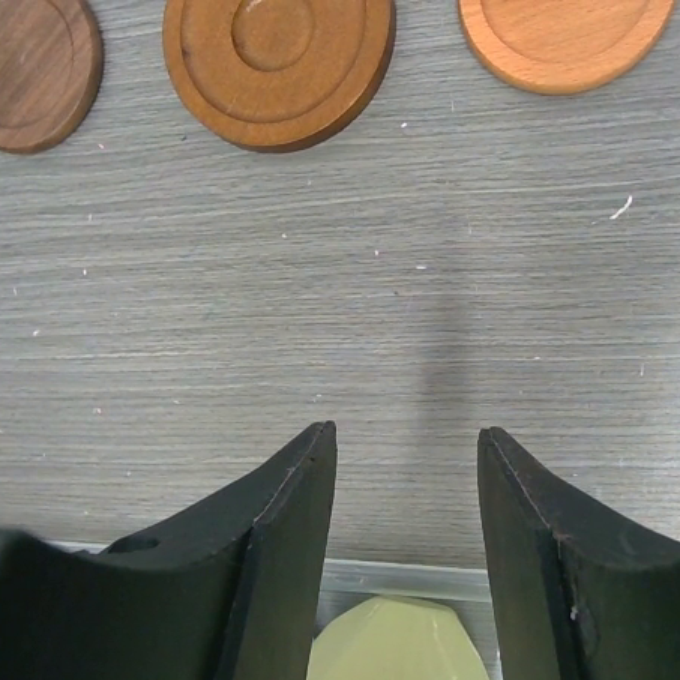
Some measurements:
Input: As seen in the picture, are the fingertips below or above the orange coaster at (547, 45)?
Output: below
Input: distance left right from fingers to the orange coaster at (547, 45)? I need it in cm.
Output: 5.7 centimetres right
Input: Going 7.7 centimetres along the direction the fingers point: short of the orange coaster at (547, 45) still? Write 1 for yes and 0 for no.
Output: 1
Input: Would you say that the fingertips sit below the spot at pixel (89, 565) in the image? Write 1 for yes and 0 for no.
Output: 0
